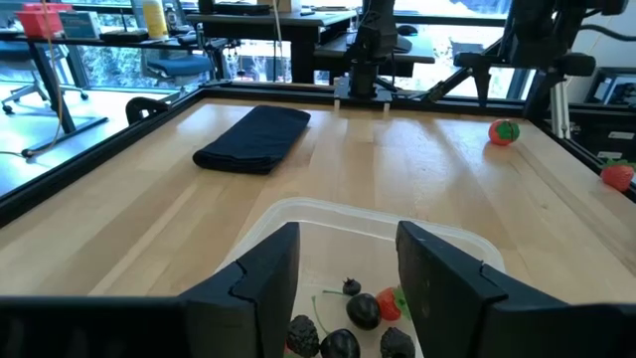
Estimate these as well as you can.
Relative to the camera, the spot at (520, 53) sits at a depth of 0.451 m.
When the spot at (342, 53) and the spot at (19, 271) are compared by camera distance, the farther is the spot at (342, 53).
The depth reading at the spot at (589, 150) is 0.704 m.
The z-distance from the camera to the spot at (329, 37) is 1.087 m.
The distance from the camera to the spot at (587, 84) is 3.162 m.
